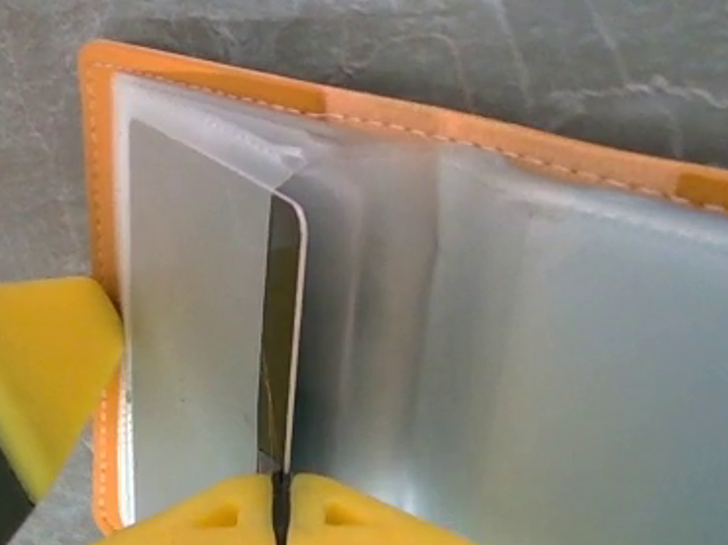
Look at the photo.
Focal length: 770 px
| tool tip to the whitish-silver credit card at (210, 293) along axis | 3.0 centimeters. |
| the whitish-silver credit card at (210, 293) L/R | Left. |
